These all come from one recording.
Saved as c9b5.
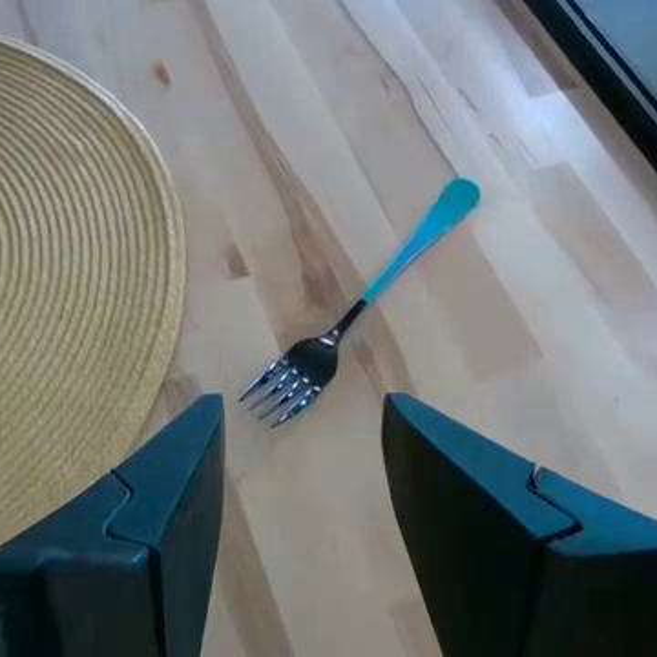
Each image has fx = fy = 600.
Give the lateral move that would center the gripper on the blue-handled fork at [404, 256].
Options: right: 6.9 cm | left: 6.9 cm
right: 6.9 cm
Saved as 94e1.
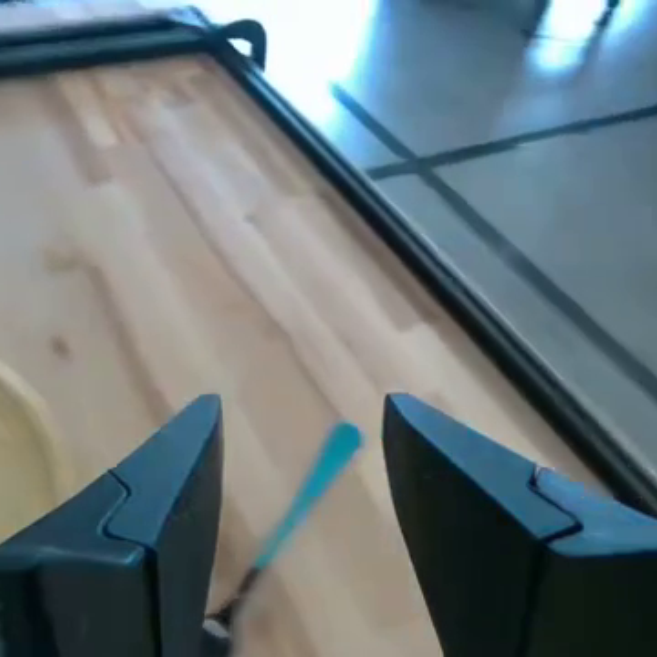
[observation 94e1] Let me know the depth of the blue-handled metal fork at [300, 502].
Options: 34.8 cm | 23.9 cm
34.8 cm
